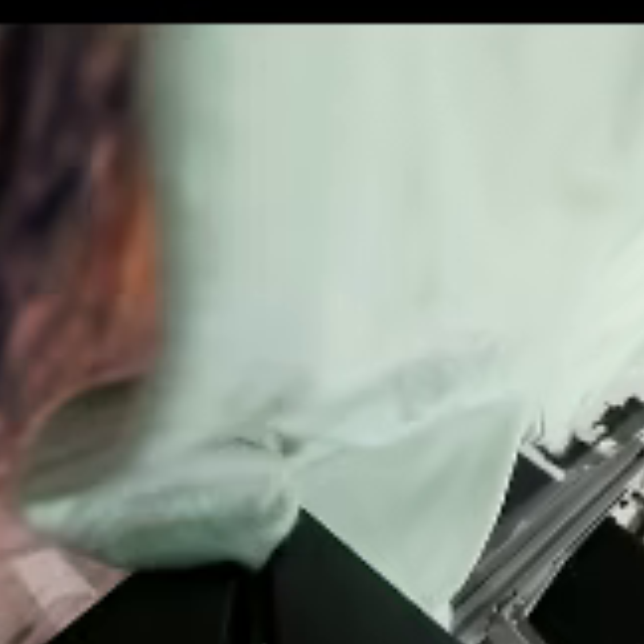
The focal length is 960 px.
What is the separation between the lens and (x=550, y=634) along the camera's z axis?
0.727 meters

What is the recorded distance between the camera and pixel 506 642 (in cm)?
56.6

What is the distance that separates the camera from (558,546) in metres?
0.669

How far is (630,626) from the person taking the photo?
68.7 cm

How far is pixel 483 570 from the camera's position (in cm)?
57.8

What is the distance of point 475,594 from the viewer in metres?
0.568

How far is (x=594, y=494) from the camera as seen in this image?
0.736 metres
